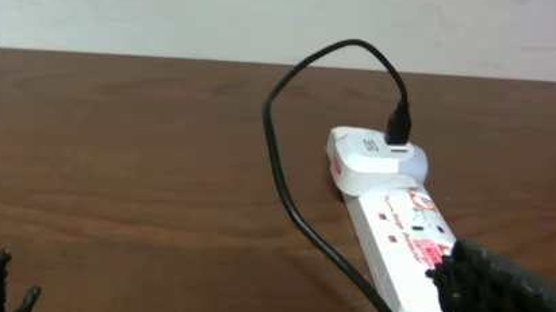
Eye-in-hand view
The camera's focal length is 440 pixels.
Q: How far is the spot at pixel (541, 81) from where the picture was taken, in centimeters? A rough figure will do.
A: Roughly 67 cm from the viewpoint.
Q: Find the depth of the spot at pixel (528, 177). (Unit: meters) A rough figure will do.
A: Looks like 0.46 m.
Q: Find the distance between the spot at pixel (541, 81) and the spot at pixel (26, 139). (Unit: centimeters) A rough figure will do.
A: Looks like 68 cm.
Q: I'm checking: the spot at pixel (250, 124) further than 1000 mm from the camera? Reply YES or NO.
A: NO
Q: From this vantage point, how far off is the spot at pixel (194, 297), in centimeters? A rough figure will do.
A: 29 cm from the camera.
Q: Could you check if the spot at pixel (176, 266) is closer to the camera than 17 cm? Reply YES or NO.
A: NO
